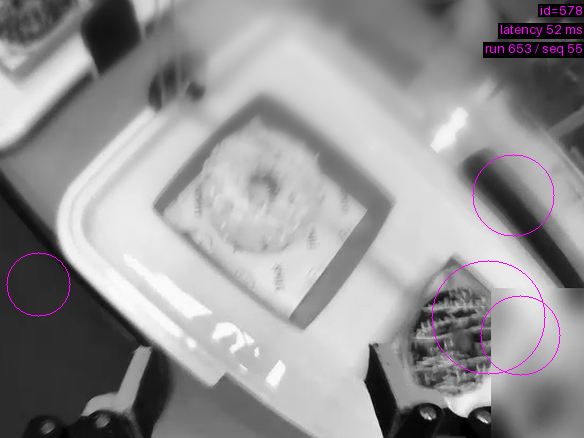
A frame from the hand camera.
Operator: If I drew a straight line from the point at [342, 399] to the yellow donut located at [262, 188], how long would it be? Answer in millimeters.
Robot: 185 mm.
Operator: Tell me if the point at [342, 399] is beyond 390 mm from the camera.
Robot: No.
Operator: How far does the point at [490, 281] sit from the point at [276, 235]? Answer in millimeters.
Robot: 224 mm.
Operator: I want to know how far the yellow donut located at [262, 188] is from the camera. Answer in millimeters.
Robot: 301 mm.
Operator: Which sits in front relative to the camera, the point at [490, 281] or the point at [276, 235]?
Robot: The point at [276, 235].
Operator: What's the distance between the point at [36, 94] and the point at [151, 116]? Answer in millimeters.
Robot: 119 mm.
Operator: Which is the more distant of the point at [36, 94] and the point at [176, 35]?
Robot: The point at [176, 35].
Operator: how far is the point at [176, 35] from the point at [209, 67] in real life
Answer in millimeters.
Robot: 70 mm.
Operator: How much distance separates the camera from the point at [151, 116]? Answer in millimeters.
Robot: 286 mm.
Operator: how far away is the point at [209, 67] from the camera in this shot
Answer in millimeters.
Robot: 311 mm.
